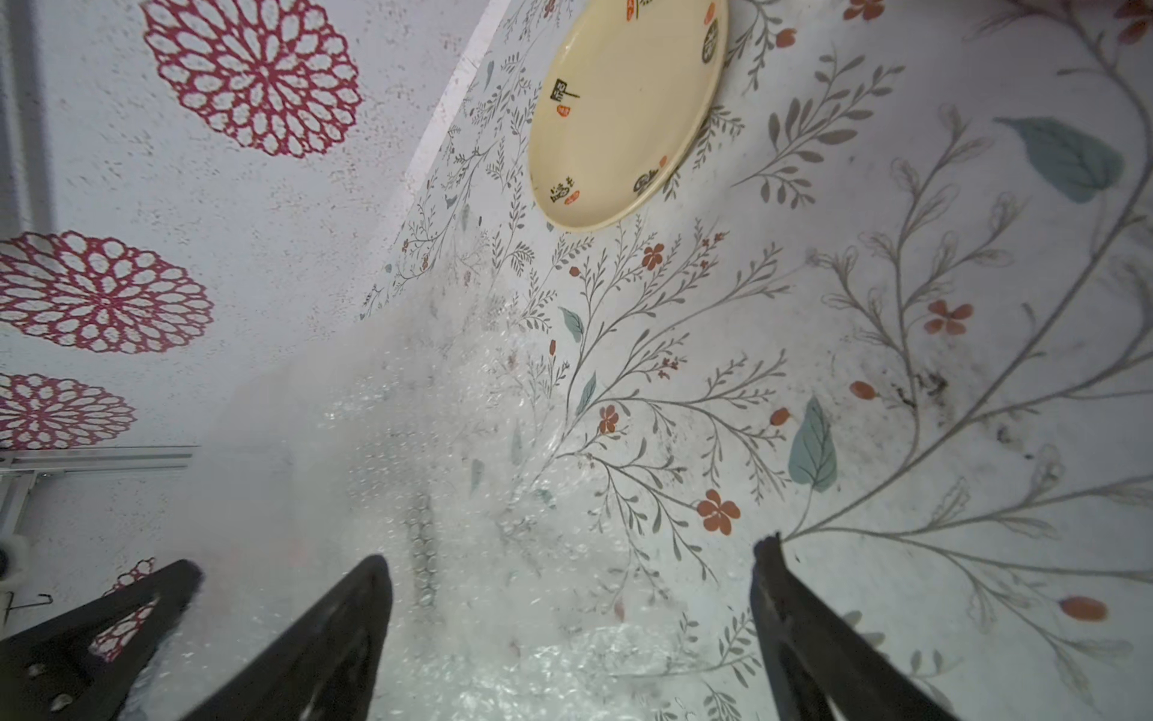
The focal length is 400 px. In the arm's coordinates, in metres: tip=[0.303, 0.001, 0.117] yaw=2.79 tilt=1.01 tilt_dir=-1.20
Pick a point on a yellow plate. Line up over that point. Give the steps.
Yellow plate: pixel (634, 73)
Going straight down, the gripper lands at: (765, 528)
Offset right in the picture ≈ -0.053 m
Offset up in the picture ≈ 0.246 m
Picture right, in the arm's axes = (cos(yaw), sin(yaw)) = (cos(2.79), sin(2.79)) = (-0.939, 0.344)
Picture up, in the arm's axes = (-sin(yaw), cos(yaw)) = (-0.344, -0.939)
Move = offset right × picture right + offset up × picture up = -0.053 × (-0.939, 0.344) + 0.246 × (-0.344, -0.939) = (-0.035, -0.249) m
Goal = tip + move = (0.303, 0.001) + (-0.035, -0.249) = (0.268, -0.248) m
Length of the move = √((-0.035)² + (-0.249)²) = 0.251 m
Lined up already (within 0.02 m)? 0.251 ≥ 0.02, so no
